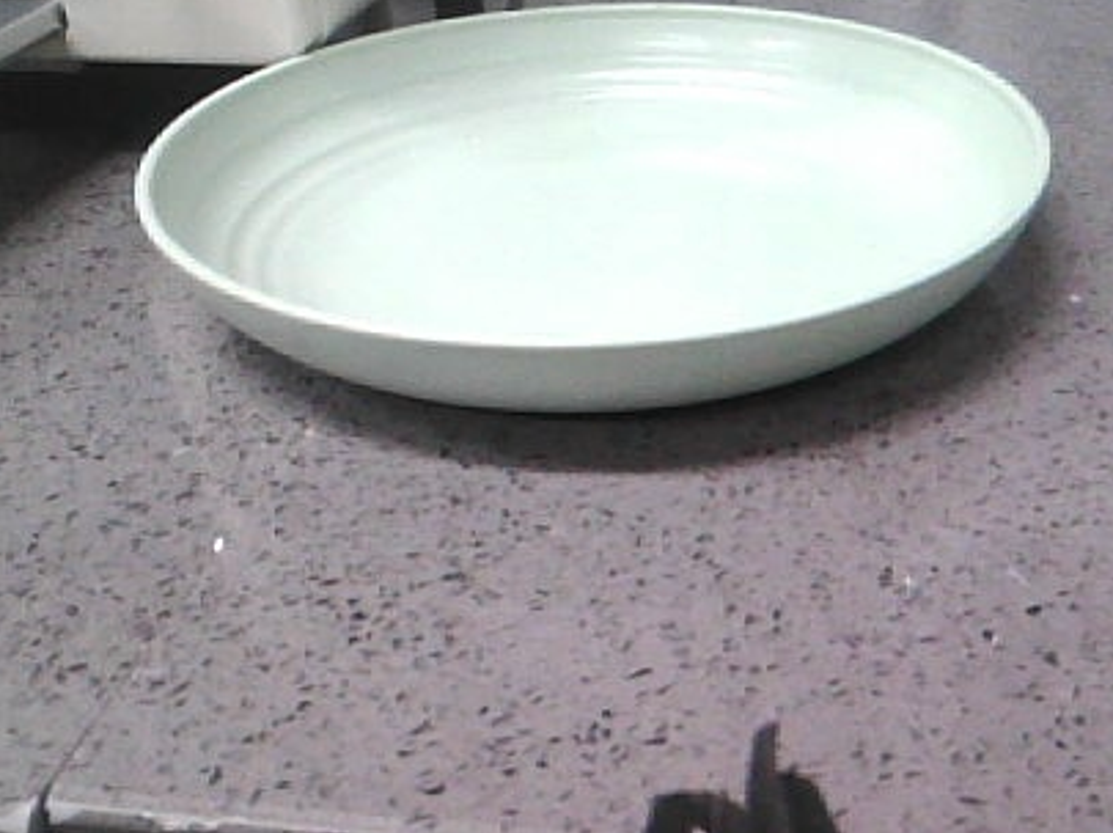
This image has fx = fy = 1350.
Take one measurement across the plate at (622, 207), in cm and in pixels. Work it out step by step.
Actual size ≈ 17.6 cm
Edges: (138, 208), (1031, 208)
Size in pixels = 1031 - 138 = 893 px
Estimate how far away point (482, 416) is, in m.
0.261
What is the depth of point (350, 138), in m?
0.343
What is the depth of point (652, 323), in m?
0.287
